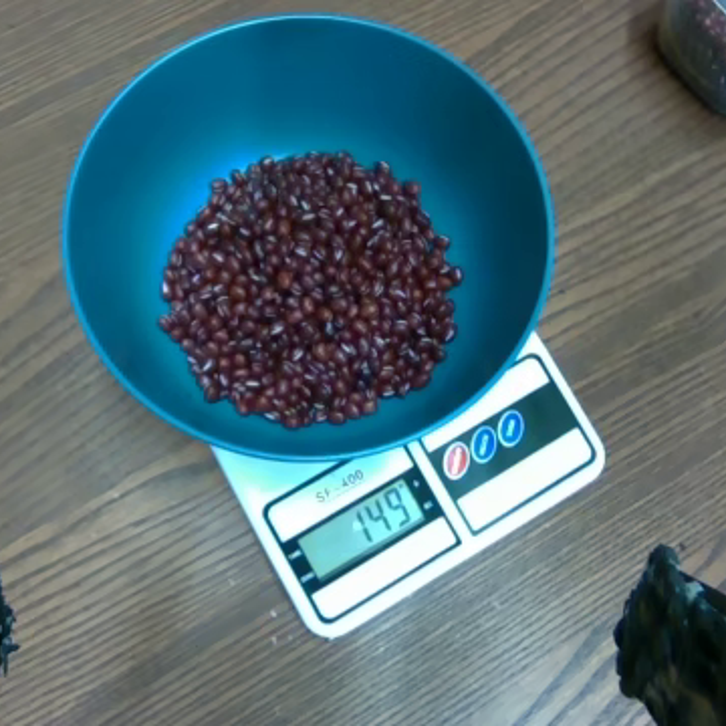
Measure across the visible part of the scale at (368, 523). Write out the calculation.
True span ~ 15.2 cm
Edges: (264, 549), (567, 388)
Apparent span = sqrt((567 - 264)**2 + (549 - 388)**2) = 343 px
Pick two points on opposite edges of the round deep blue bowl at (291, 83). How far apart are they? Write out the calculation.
True span ~ 16.6 cm
Edges: (63, 237), (553, 237)
Apparent span = 553 - 63 = 490 px
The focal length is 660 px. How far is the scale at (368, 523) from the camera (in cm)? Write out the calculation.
Distance from the camera = focal length * true span / apparent span = 660 * 15.2 / 343 = 29.2 cm
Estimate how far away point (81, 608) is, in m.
0.283
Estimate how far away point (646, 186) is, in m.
0.347
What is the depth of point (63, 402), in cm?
30.8
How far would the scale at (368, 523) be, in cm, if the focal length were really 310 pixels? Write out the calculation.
Distance from the camera = focal length * true span / apparent span = 310 * 15.2 / 343 = 13.7 cm
